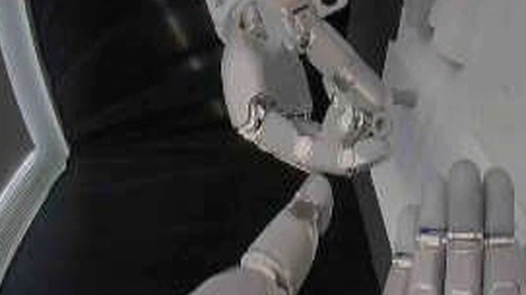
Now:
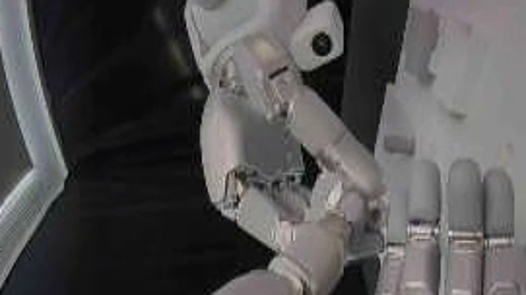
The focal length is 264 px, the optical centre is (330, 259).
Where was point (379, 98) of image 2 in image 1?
[381, 56]
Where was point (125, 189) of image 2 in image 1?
[126, 164]
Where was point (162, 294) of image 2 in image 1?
[166, 263]
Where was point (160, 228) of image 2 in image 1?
[163, 199]
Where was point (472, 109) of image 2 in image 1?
[470, 58]
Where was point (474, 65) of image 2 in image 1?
[471, 16]
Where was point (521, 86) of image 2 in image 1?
[515, 32]
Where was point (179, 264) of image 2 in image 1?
[183, 234]
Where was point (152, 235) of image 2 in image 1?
[155, 207]
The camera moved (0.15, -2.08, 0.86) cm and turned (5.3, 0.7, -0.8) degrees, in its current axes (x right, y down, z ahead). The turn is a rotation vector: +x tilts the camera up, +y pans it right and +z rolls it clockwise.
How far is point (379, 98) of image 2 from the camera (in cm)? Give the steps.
In image 1: (381, 56)
Lens distortion: too large to triangulate
Depth by eye ≈ 44.3 cm
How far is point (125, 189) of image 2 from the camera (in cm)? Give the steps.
In image 1: (126, 164)
Lens distortion: too large to triangulate
Depth by eye ≈ 140.0 cm
